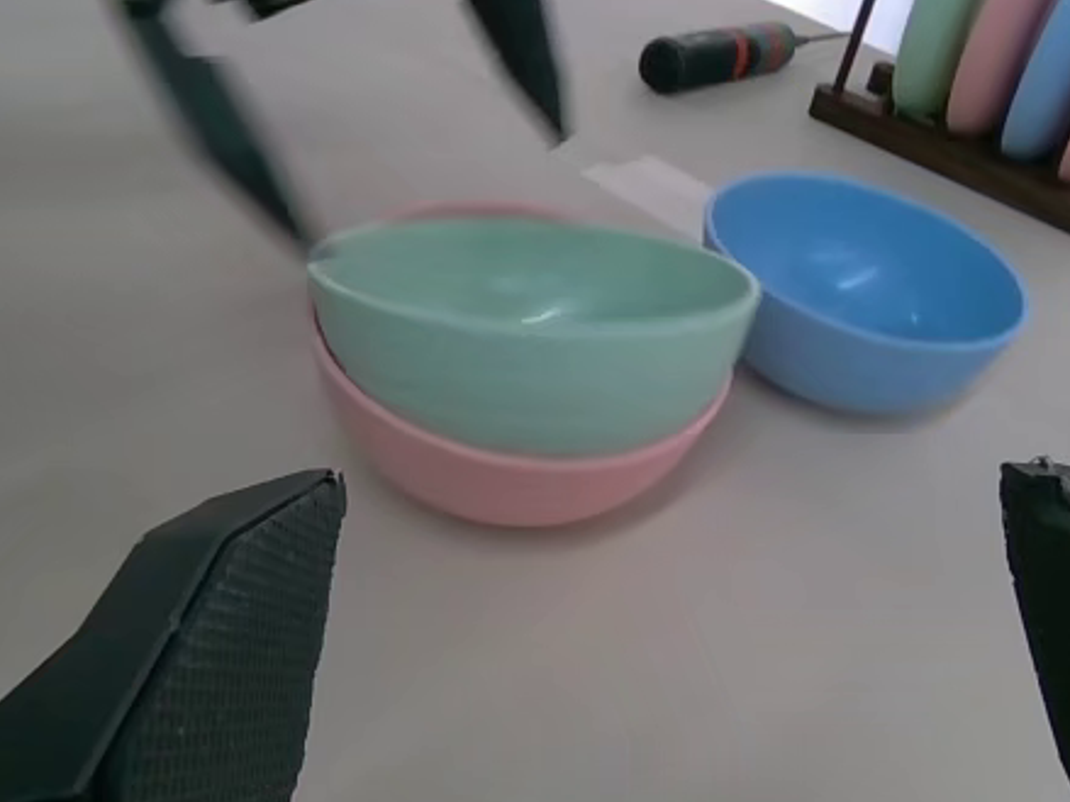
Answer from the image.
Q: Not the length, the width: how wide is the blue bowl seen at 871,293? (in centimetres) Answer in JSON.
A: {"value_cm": 11}
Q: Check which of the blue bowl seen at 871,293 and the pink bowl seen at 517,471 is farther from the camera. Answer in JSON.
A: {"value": "blue bowl"}
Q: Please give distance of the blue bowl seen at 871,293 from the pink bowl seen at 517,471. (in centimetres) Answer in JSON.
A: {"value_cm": 23}
